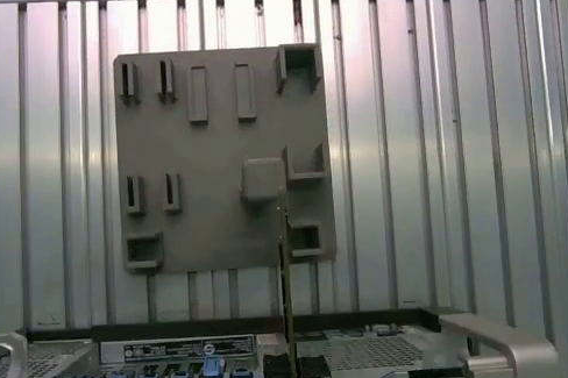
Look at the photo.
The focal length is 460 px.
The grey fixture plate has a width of 202 mm.
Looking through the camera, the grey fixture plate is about 450 mm away.
